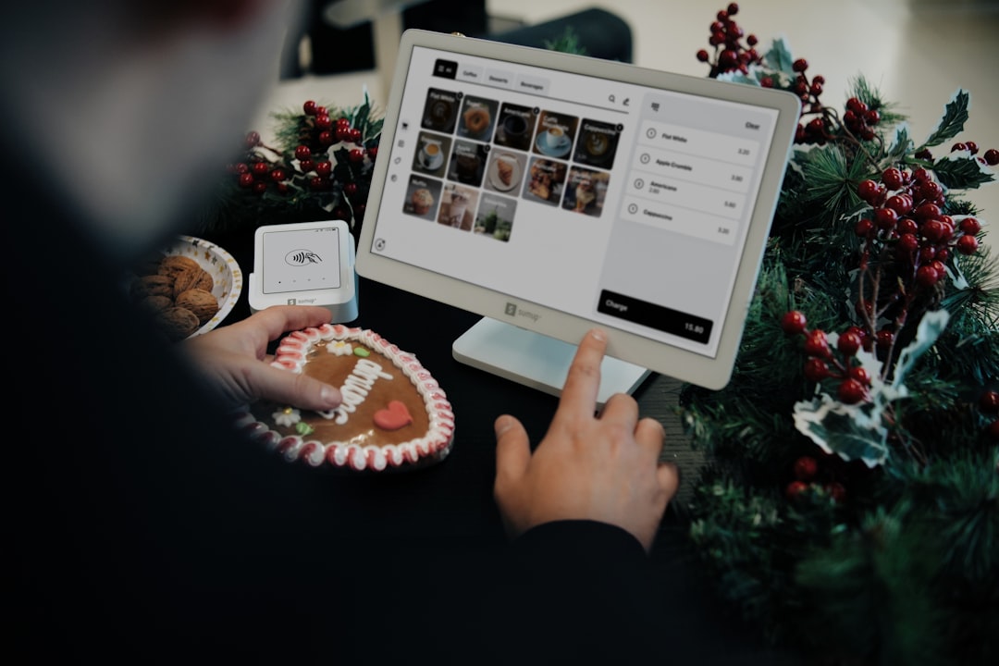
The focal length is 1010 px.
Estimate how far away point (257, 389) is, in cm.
74.9
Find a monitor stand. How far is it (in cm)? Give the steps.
Position in the image: (537, 359)
Edges: (456, 340), (639, 382)
Size in the image = √((639 − 456)² + (382 − 340)²) = 188 px
Real size ≈ 15.7 cm
Distance from the camera = focal length × real size ÷ size in the image = 1010 × 15.7 ÷ 188 = 84.3 cm
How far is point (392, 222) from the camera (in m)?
0.84
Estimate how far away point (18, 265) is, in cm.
50.7
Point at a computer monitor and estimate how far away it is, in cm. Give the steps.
Position in the image: (575, 206)
Edges: (377, 159), (761, 252)
Size in the image = √((761 − 377)² + (252 − 159)²) = 395 px
Real size ≈ 30.6 cm
Distance from the camera = focal length × real size ÷ size in the image = 1010 × 30.6 ÷ 395 = 78.2 cm
